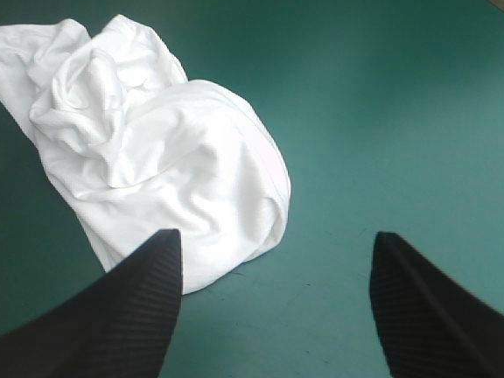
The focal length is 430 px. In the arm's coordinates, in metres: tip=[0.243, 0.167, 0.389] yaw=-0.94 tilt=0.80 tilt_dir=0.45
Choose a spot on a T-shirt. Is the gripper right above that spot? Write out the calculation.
T-shirt: pixel (161, 159)
Where the gripper would land: (211, 315)
Gap right in the image ≈ -0.058 m
Gap up in the image ≈ 0.129 m
Image right, in the arm's axes = (cos(yaw), sin(yaw)) = (cos(-0.94), sin(-0.94)) = (0.590, -0.808)
Image up, in the arm's axes = (-sin(yaw), cos(yaw)) = (0.808, 0.590)
Move = gap right * image right + gap up * image up = -0.058 * (0.590, -0.808) + 0.129 * (0.808, 0.590) = (0.070, 0.123) m
New position = tip + move = (0.243, 0.167) + (0.070, 0.123) = (0.313, 0.290) m
Distance to move = sqrt(0.070^2 + 0.123^2) = 0.142 m
Lined up (within 0.02 m)? 0.142 >= 0.02, so no
